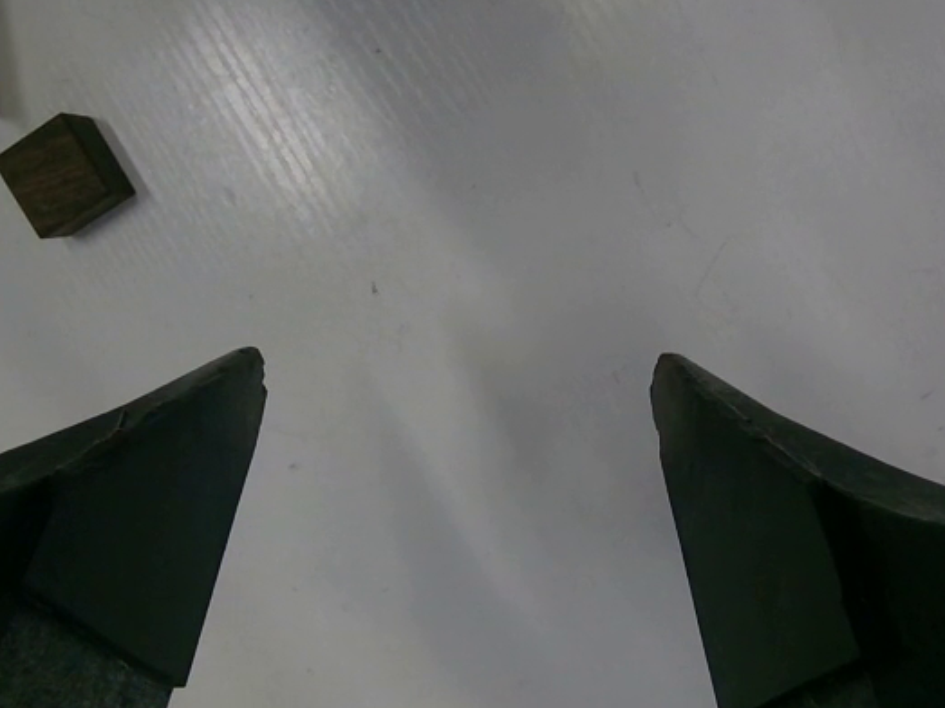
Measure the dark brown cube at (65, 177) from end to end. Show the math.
Actual size ~ 3.2 cm
Endpoints: (35, 130), (93, 219)
Apparent size = sqrt((93 - 35)**2 + (219 - 130)**2) = 106 px
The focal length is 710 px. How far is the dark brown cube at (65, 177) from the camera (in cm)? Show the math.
Distance from the camera = focal length * actual size / apparent size = 710 * 3.2 / 106 = 21.4 cm
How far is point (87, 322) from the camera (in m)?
0.243
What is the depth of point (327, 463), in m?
0.241
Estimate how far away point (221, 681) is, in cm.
25.7
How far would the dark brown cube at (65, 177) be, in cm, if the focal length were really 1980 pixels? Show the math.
Distance from the camera = focal length * actual size / apparent size = 1980 * 3.2 / 106 = 59.8 cm
